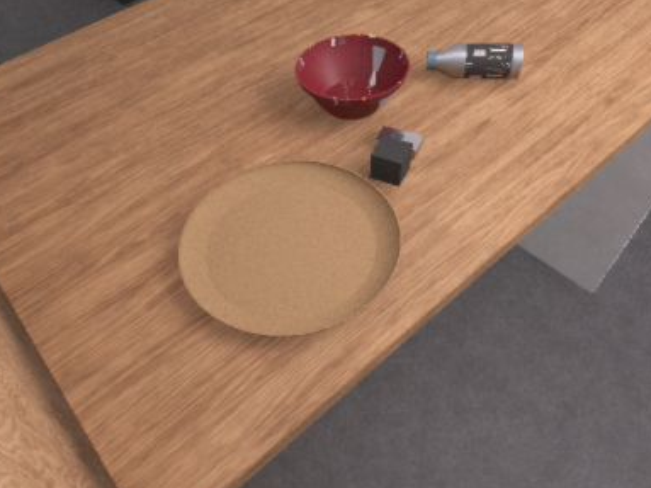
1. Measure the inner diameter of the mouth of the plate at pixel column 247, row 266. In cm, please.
About 27.0 centimeters
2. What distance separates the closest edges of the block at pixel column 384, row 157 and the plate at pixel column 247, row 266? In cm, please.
About 2.2 centimeters
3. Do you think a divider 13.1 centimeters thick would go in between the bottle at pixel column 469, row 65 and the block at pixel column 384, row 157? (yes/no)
Yes
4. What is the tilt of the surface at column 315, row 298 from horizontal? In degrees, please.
About 0°
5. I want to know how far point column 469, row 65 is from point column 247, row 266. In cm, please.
About 47.5 centimeters
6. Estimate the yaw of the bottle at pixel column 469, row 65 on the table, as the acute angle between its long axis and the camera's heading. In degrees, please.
About 80°
